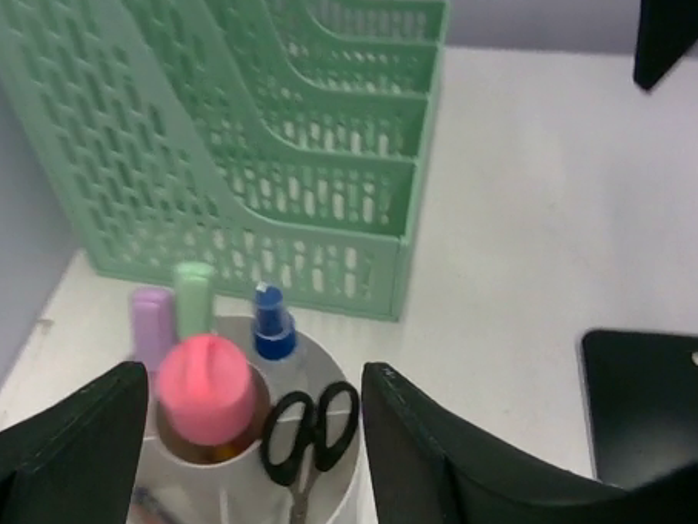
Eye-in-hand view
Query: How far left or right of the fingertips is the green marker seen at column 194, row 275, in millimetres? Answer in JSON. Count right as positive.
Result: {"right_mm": -38}
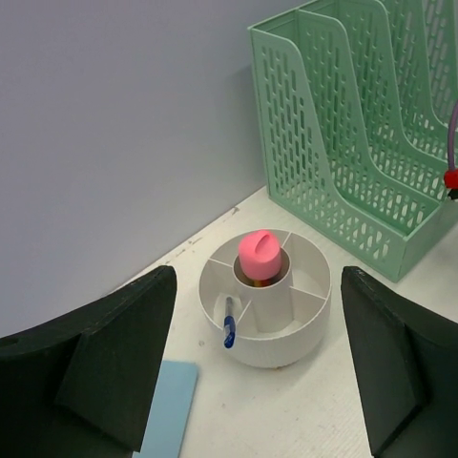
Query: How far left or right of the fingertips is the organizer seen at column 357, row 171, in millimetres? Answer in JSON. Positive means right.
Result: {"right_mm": 134}
